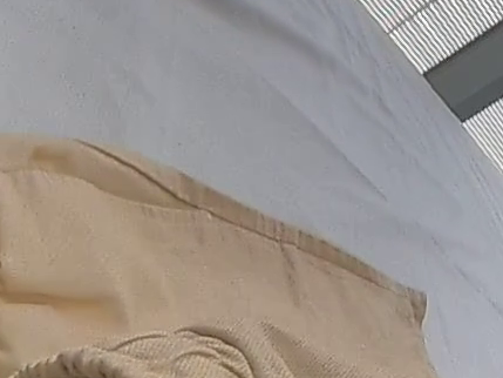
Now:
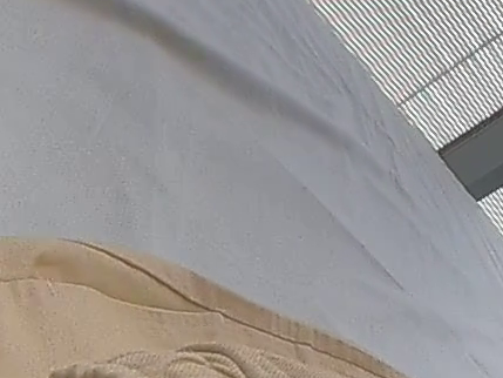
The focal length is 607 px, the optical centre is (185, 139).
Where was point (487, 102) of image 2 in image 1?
[471, 25]
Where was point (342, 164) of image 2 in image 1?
[326, 81]
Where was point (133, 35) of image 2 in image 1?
out of view
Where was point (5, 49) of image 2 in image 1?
out of view
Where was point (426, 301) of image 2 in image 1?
[410, 211]
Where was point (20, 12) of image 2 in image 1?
out of view
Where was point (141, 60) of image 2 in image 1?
out of view
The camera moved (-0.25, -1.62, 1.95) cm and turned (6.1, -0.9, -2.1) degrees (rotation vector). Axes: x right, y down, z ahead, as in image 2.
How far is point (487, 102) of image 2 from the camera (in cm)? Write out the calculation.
Match in image 1: (471, 25)
Lens distortion: too large to triangulate
Depth by eye ≈ 141.3 cm
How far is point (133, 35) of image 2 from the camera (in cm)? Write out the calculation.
Match in image 1: out of view, so can't triangulate
Depth by eye ≈ 45.0 cm
